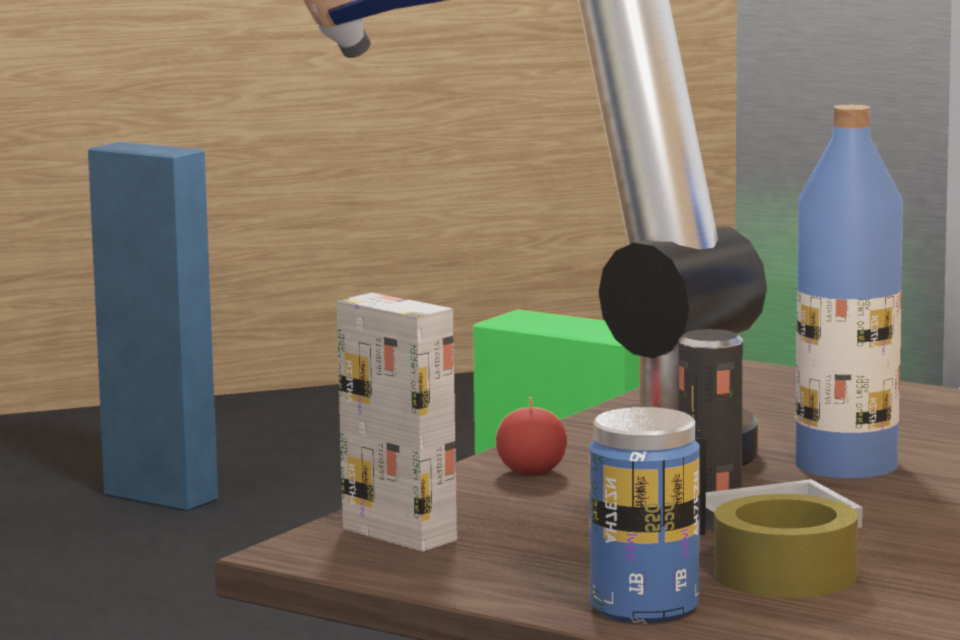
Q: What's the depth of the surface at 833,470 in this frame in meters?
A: 2.24 m
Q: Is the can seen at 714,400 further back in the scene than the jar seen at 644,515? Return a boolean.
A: true
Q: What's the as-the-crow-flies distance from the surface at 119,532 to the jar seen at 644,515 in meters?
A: 2.98 m
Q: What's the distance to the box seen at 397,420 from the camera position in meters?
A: 2.04 m
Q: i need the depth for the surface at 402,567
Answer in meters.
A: 2.01 m
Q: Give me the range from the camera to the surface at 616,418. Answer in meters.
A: 1.88 m
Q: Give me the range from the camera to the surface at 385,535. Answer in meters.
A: 2.08 m
